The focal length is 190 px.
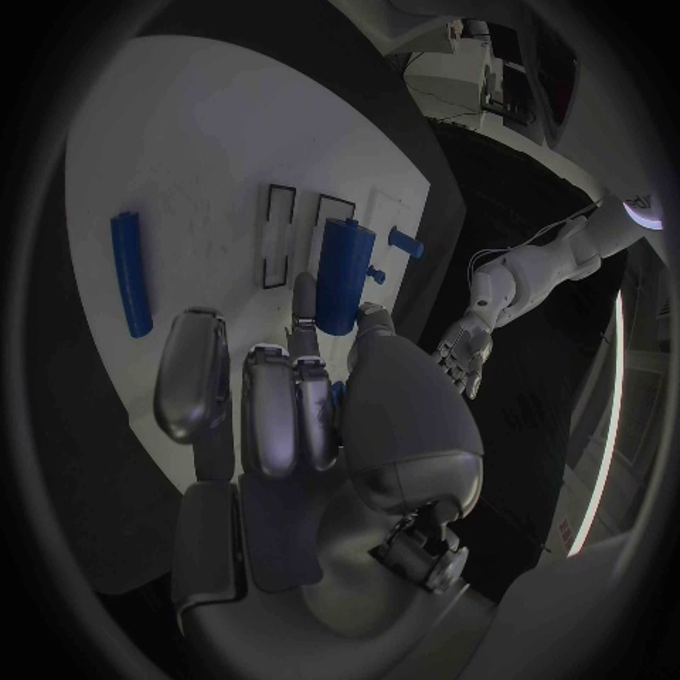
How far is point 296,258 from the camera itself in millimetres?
137

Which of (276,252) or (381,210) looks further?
(381,210)

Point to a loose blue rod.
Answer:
(131,268)

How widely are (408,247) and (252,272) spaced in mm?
174

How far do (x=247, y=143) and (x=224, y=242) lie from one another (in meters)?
0.05

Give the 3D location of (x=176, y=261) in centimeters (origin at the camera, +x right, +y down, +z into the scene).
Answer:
(-9.2, -3.7, 8.5)

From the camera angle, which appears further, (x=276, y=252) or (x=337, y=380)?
(x=337, y=380)

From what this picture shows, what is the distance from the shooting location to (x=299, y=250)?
134 millimetres

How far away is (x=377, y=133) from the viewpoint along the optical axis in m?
0.14

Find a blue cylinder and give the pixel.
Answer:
(340, 274)

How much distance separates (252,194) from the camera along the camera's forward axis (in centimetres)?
10.2

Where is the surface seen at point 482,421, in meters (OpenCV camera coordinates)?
(0.646, 0.287, 0.666)

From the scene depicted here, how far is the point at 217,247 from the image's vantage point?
101 mm

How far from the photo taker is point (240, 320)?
13.7cm

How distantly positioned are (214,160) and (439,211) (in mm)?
423

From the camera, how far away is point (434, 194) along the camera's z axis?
291 millimetres

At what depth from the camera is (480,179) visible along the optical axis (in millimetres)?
823

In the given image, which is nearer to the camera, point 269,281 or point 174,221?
point 174,221

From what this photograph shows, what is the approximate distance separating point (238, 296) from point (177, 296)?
0.04 m
